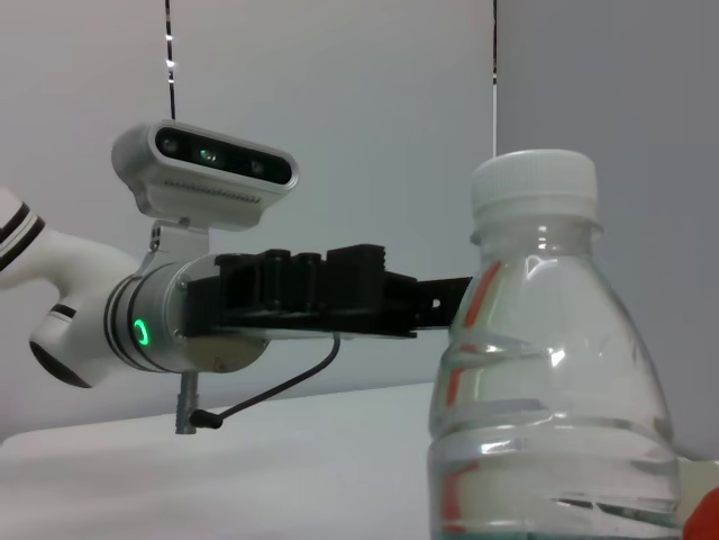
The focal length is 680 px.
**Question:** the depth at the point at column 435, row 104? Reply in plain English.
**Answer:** In camera coordinates, the point at column 435, row 104 has a depth of 867 mm.

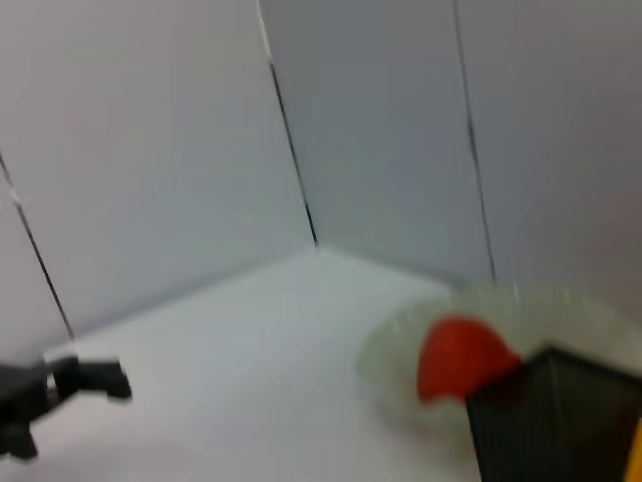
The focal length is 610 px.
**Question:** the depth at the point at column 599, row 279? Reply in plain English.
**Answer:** In camera coordinates, the point at column 599, row 279 has a depth of 571 mm.

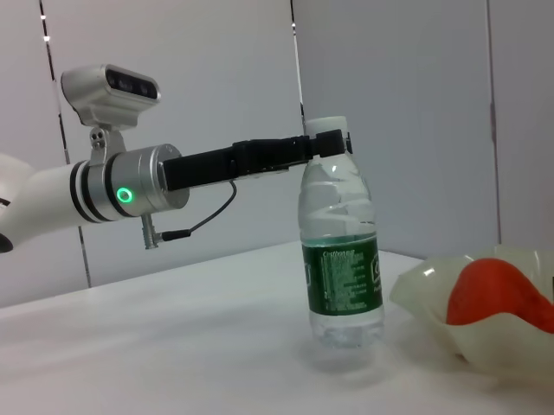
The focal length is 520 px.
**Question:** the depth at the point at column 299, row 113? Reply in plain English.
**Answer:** In camera coordinates, the point at column 299, row 113 has a depth of 955 mm.

